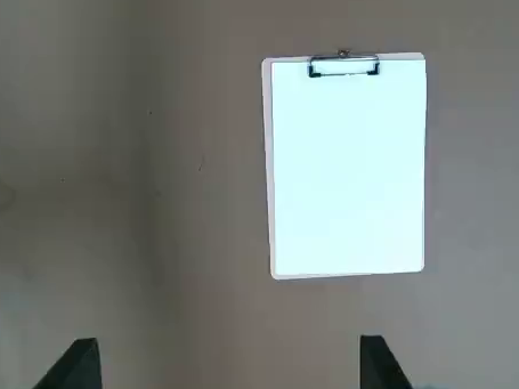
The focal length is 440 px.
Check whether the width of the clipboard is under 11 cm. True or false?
false
